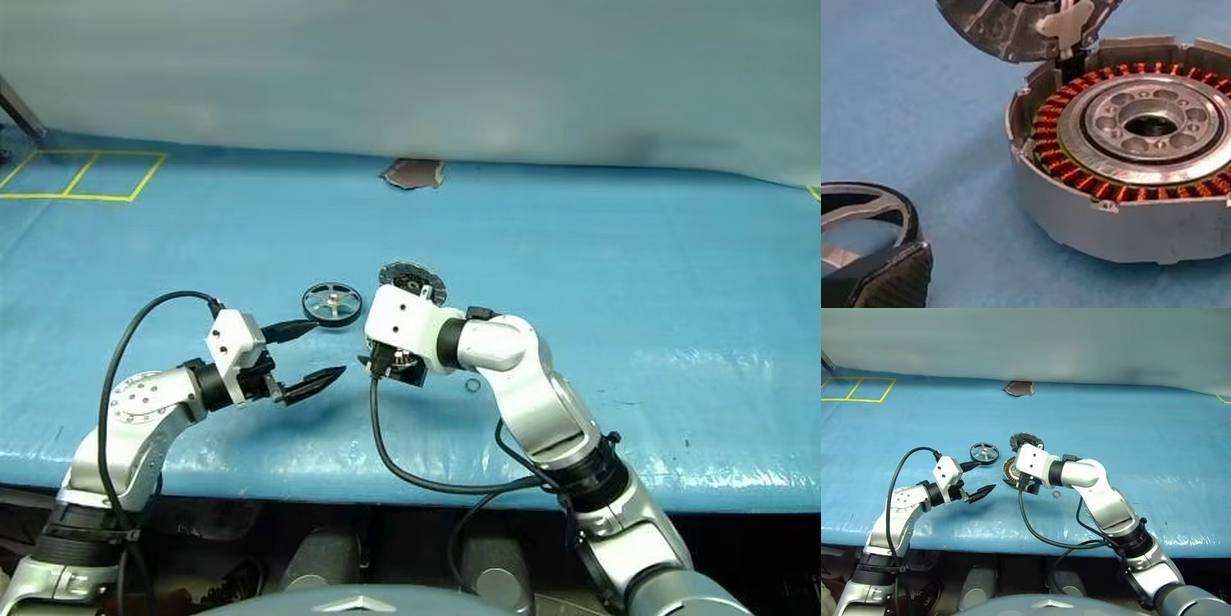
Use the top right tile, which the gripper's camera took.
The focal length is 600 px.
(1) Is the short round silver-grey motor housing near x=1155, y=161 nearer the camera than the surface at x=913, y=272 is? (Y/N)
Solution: N
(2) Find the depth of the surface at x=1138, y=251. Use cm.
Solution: around 16.4 cm
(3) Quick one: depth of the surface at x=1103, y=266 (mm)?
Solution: around 184 mm
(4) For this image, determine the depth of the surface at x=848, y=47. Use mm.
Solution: around 302 mm
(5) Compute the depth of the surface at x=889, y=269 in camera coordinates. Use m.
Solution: around 0.088 m
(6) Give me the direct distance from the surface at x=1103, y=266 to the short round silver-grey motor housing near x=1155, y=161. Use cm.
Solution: around 3.8 cm
